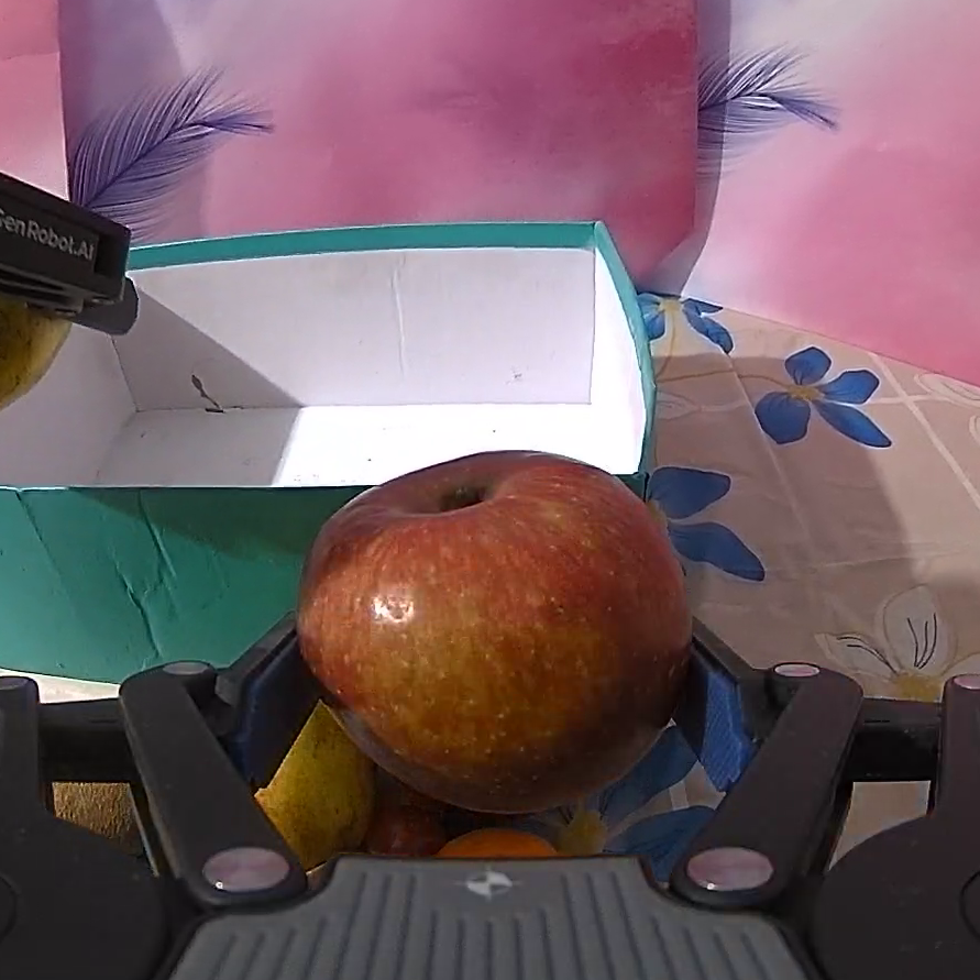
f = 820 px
Judged by distance to the camera, the floral cloth located at 973,528 versus the yellow pear is farther.
Considering only the image's vertical axis, the way the yellow pear lies from the floral cloth located at 973,528 is down.
For the yellow pear to get to the red apple, it must be dragged across the image to the right.
Considering only the image's vertical axis, the way the yellow pear lies from the red apple is down.
If the floral cloth located at 973,528 were picked up and set down at the red apple, it would have traveled across the image to the left.
toward the red apple, the camera-relative depth direction for the floral cloth located at 973,528: closer
